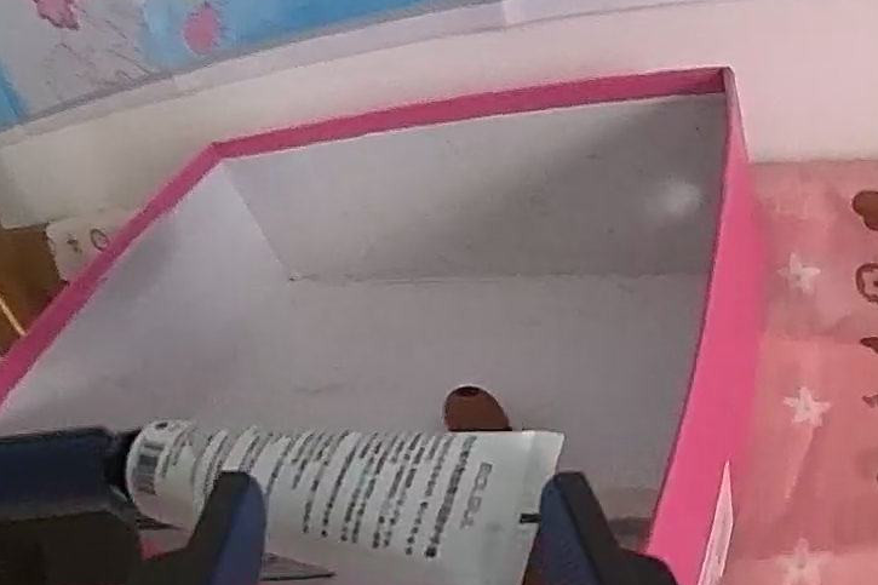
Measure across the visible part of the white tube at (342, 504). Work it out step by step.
Actual size ≈ 2.7 cm
Edge pixels: (340, 575), (345, 432)
Apparent size = √((345 − 340)² + (575 − 432)²) = 143 px
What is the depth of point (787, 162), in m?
0.303
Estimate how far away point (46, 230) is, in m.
0.626
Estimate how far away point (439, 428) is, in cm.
32.9
